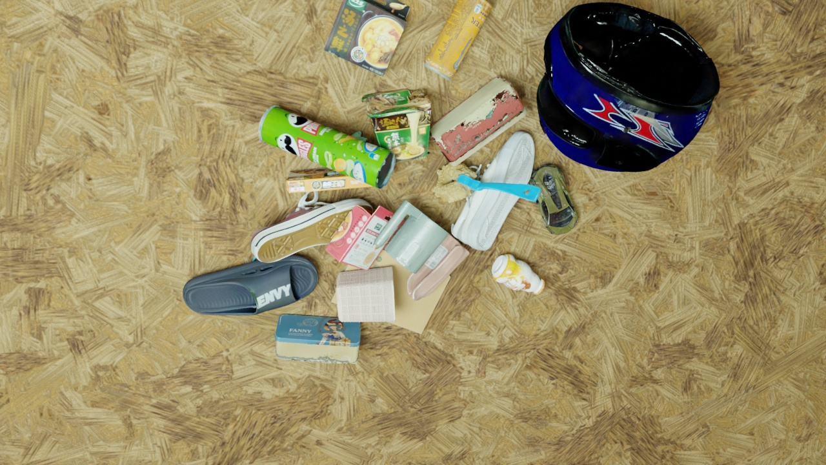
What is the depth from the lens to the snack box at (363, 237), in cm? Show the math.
Edge pixels: (381, 206), (345, 263)
True span parallel to the image plane: about 12.8 cm
Span in the image = sqrt((381 - 345)^2 + (263 - 206)^2) = 67 px
Focal length: about 590 px
Distance from the camera = focal length * true span / span in the image = 590 * 12.8 / 67 = 112.7 cm
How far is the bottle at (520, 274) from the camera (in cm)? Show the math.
Edge pixels: (493, 262), (542, 289)
True span parallel to the image plane: about 11.5 cm
Span in the image = sqrt((542 - 493)^2 + (289 - 262)^2) = 56 px
Distance from the camera = focal length * true span / span in the image = 590 * 11.5 / 56 = 121.2 cm
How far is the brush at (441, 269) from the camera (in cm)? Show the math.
Edge pixels: (460, 242), (410, 295)
True span parallel to the image plane: about 14.4 cm
Span in the image = sqrt((460 - 410)^2 + (295 - 242)^2) = 73 px
Distance from the camera = focal length * true span / span in the image = 590 * 14.4 / 73 = 116.4 cm
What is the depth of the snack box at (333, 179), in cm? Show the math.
Edge pixels: (288, 192), (371, 186)
True span parallel to the image plane: about 15.3 cm
Span in the image = sqrt((371 - 288)^2 + (192 - 186)^2) = 83 px
Distance from the camera = focal length * true span / span in the image = 590 * 15.3 / 83 = 108.8 cm
